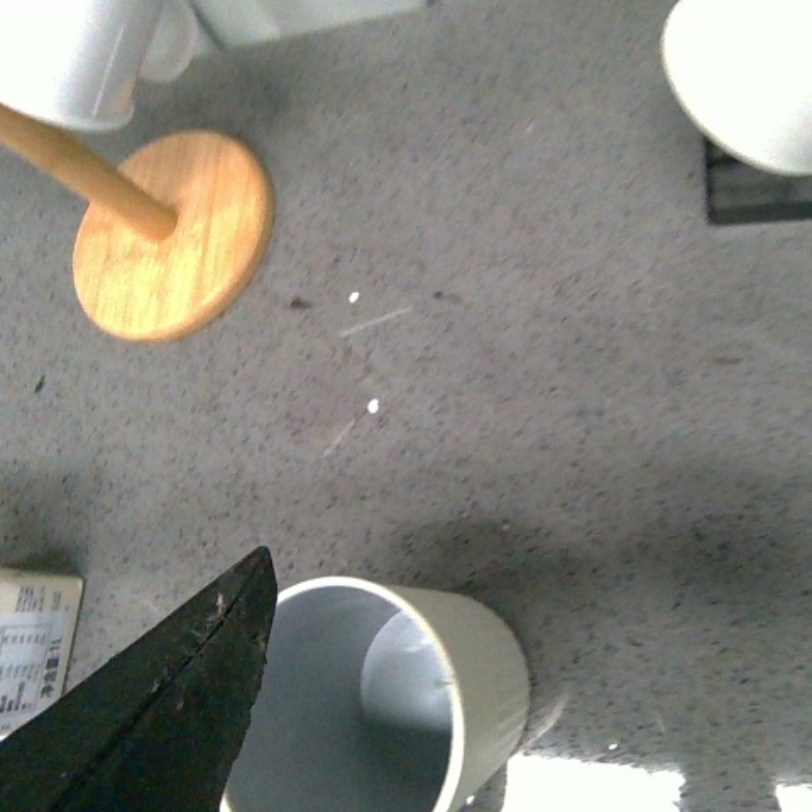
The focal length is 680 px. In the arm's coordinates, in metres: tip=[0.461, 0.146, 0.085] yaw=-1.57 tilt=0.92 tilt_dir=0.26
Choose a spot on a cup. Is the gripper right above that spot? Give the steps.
Cup: pixel (389, 709)
Where the gripper would land: (646, 628)
Error right in the picture ≈ -0.105 m
Error up in the picture ≈ -0.032 m
Picture right, in the arm's axes = (cos(yaw), sin(yaw)) = (cos(-1.57), sin(-1.57)) = (0.001, -1.000)
Picture up, in the arm's axes = (-sin(yaw), cos(yaw)) = (1.000, 0.001)
Move = error right × picture right + error up × picture up = -0.105 × (0.001, -1.000) + (-0.032) × (1.000, 0.001) = (-0.032, 0.105) m
Target = tip + move = (0.461, 0.146) + (-0.032, 0.105) = (0.429, 0.251) m
Distance to move = √((-0.032)² + 0.105²) = 0.110 m
Lined up (within 0.02 m)? 0.110 ≥ 0.02, so no
